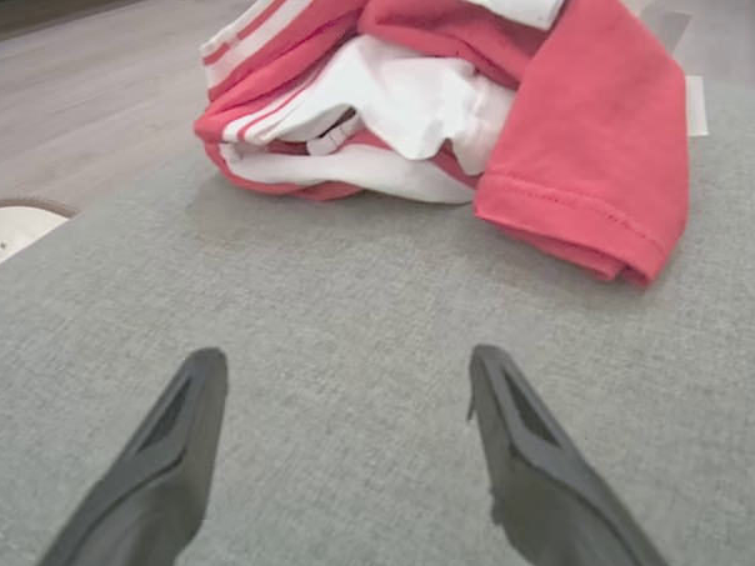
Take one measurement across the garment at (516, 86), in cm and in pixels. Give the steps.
True size ≈ 18.3 cm
Endpoints: (241, 18), (685, 128)
Size in pixels = √((685 − 241)² + (128 − 18)²) = 457 px
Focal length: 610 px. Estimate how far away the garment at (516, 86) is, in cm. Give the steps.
Distance from the camera = focal length × true size / size in pixels = 610 × 18.3 / 457 = 24.4 cm
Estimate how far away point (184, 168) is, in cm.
28.8
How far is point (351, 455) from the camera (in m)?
0.167
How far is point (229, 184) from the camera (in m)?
0.274
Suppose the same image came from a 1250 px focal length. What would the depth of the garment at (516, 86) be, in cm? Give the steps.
Distance from the camera = focal length × true size / size in pixels = 1250 × 18.3 / 457 = 50.1 cm
